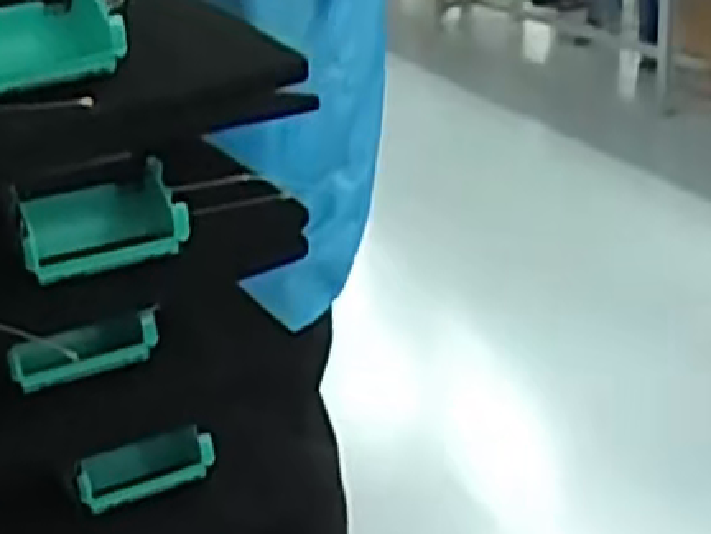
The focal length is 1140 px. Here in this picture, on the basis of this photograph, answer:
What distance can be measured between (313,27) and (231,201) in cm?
78.8

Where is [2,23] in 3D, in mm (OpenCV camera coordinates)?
(-150, -103, 478)

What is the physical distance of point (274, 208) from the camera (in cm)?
53.1

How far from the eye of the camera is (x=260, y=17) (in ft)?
4.25

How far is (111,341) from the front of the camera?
0.52 metres

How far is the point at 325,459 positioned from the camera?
1.34 m

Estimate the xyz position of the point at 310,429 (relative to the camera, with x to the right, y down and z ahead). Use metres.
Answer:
(-0.054, 0.189, 1.319)

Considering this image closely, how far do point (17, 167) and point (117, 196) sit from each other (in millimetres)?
48

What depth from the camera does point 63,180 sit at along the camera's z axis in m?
0.49

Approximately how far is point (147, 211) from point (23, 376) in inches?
3.65

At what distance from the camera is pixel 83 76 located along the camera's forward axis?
0.45 metres

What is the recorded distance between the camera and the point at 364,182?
128.5 cm

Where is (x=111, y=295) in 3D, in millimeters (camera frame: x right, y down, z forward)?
(-108, 13, 495)

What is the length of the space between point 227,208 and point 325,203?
29.50 inches

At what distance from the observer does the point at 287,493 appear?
1.30 metres

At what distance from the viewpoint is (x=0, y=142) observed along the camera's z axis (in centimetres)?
45.1
